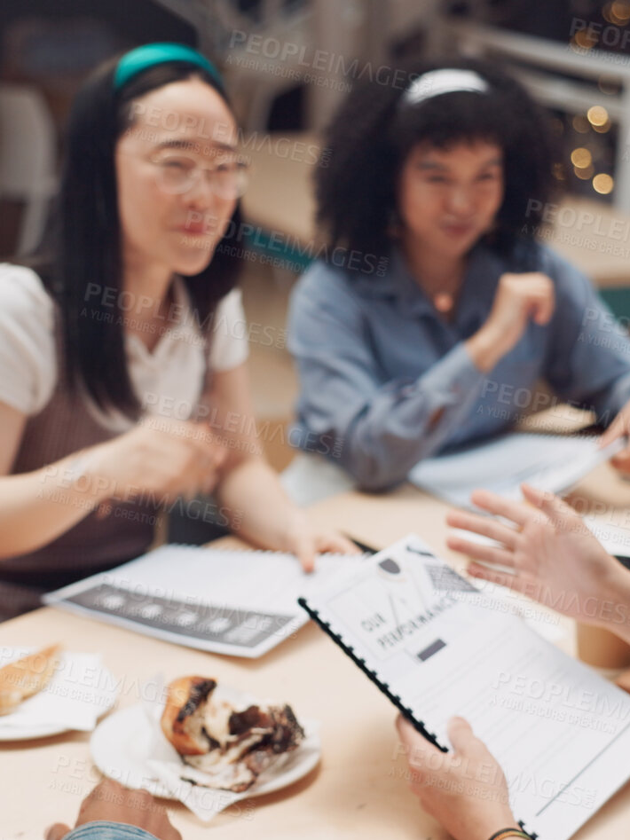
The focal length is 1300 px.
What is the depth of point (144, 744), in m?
1.347
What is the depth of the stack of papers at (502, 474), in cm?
226.6
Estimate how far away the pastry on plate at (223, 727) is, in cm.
132.4
